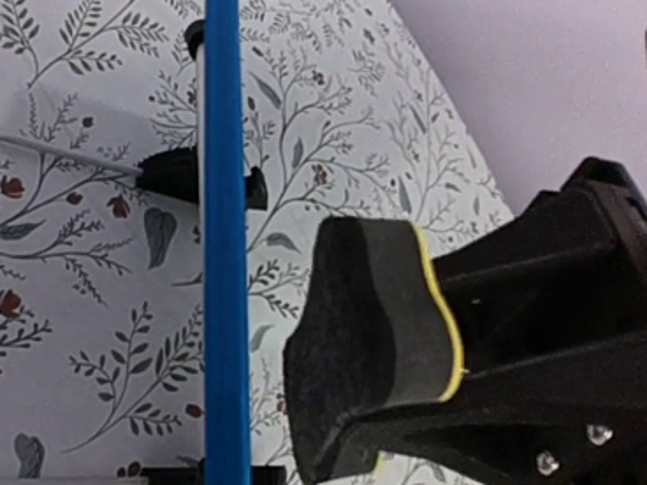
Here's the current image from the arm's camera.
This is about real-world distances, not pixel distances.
- Please estimate how far point <87, 199> lies from point <211, 354>. No need to be exact. Answer in a sentence.
- I'd say 21 cm.
- Please estimate how far point <34, 53> lies from point <570, 222>. No need to be exact. Answer in a sentence.
- I'd say 25 cm.
- Please estimate how far point <290, 120> lies from point <243, 482>. No need to be exact. Answer in a sentence.
- I'd say 35 cm.
- Ranking point <290, 120> and point <336, 224> by distance from the camera, which comes out farther? Answer in a sentence.
- The farther one is point <290, 120>.
- How far is point <243, 482> from where the picture was taken? No need to be exact. Tell me briefly.
- 7 cm from the camera.
